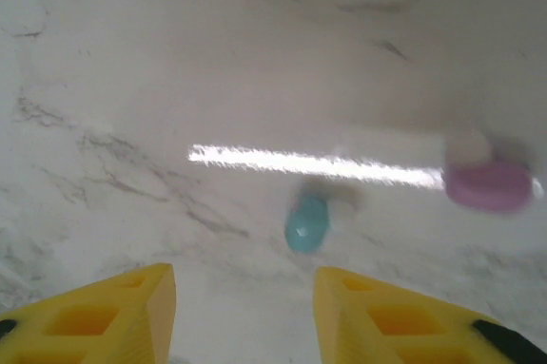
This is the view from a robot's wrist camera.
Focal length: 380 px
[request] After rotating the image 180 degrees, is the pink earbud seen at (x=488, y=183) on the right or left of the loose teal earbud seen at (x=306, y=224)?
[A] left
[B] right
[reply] [A]
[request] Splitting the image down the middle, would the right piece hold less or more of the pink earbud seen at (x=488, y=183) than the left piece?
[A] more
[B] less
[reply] [A]
